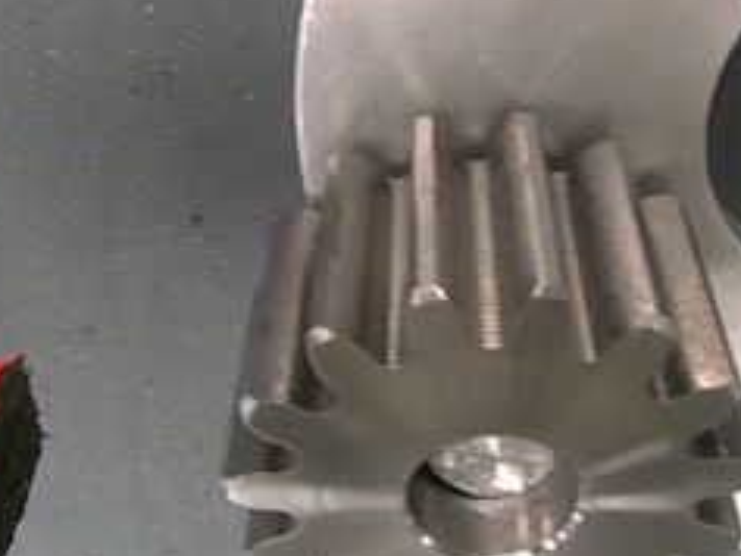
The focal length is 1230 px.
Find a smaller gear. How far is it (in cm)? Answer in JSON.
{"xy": [489, 435], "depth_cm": 10.5}
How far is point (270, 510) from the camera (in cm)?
11.3
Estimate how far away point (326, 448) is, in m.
0.10
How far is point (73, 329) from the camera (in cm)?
15.4
